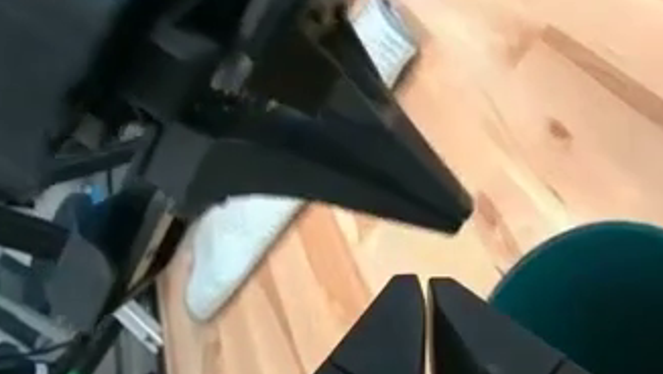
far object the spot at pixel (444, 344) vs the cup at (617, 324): the cup at (617, 324)
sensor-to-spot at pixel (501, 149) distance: 17 inches
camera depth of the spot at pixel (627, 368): 8 inches
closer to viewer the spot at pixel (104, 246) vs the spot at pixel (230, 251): the spot at pixel (104, 246)
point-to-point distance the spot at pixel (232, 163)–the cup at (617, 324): 5 inches
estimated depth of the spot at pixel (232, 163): 7 inches
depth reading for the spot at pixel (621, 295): 7 inches
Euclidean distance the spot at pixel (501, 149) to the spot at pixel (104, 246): 11 inches
